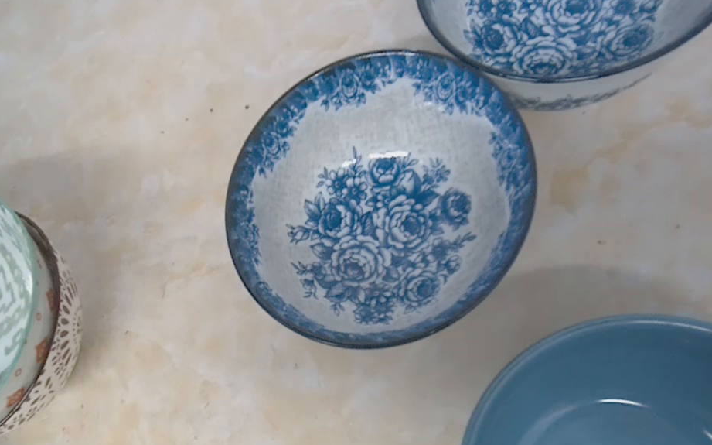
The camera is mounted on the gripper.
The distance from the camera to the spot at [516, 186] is 21.7 cm.
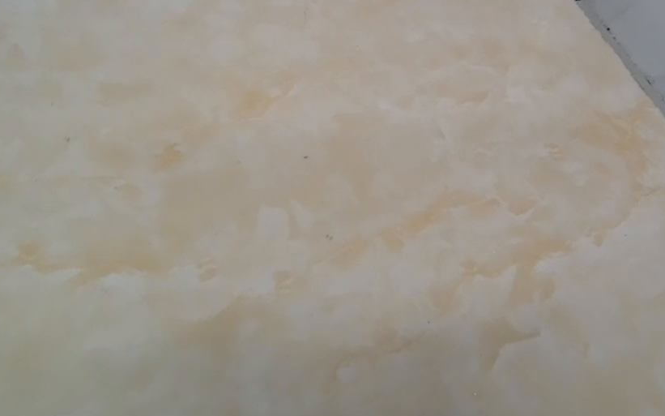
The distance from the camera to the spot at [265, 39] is 28.3 cm.
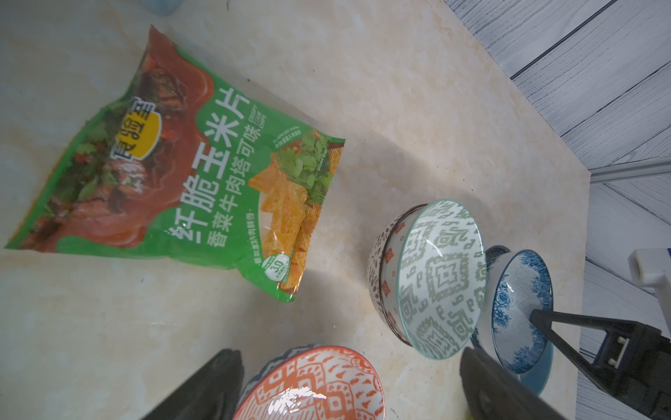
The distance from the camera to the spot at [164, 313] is 15.6 cm.
